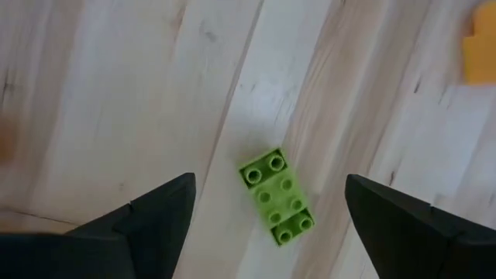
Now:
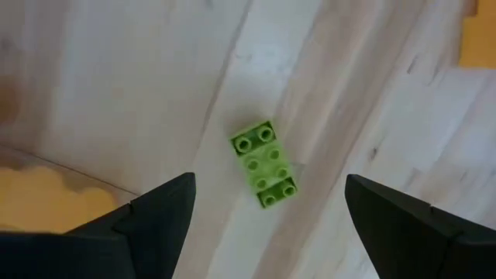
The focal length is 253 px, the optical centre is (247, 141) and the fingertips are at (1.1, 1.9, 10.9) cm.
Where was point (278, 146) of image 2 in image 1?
[290, 175]
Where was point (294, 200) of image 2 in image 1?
[312, 234]
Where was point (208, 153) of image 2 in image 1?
[214, 186]
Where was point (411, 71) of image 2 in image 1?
[418, 91]
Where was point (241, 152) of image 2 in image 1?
[251, 183]
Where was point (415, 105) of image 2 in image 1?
[428, 124]
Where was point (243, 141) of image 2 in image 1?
[253, 171]
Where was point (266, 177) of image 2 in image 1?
[279, 209]
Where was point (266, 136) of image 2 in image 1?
[276, 164]
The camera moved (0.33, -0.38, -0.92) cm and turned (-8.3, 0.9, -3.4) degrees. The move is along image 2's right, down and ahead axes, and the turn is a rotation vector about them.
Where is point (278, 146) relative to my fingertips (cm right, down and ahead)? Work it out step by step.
Same point in image 1: (290, 175)
Lens distortion: small
Without the rotation = (290, 175) rotated by (8.3, -0.9, 3.4) degrees = (285, 140)
Disparity in x = 285 - 278 = 7 px, too small to triangulate
Depth by eye ≈ 17.2 cm
Right of the camera = (x - centre x) · depth / focal length = (278 - 247) · 17.2 / 253 = 2.1 cm
Down from the camera = (y - centre y) · depth / focal length = (146 - 141) · 17.2 / 253 = 0.3 cm
Offset = (right, down, depth) - fingertips = (2.1, 0.3, 17.2) - (1.1, 1.9, 10.9) = (1.0, -1.6, 6.3) cm
Would closing now pinch that exact spot? no
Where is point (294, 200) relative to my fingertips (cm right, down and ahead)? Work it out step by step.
Same point in image 1: (312, 234)
Lens distortion: small
Without the rotation = (312, 234) rotated by (8.3, -0.9, 3.4) degrees = (301, 197)
Disparity in x = 301 - 294 = 7 px, too small to triangulate
Depth by eye ≈ 21.6 cm
Right of the camera = (x - centre x) · depth / focal length = (294 - 247) · 21.6 / 253 = 4.0 cm
Down from the camera = (y - centre y) · depth / focal length = (200 - 141) · 21.6 / 253 = 5.0 cm
Offset = (right, down, depth) - fingertips = (4.0, 5.0, 21.6) - (1.1, 1.9, 10.9) = (2.9, 3.1, 10.7) cm
Would closing now pinch that exact spot? no
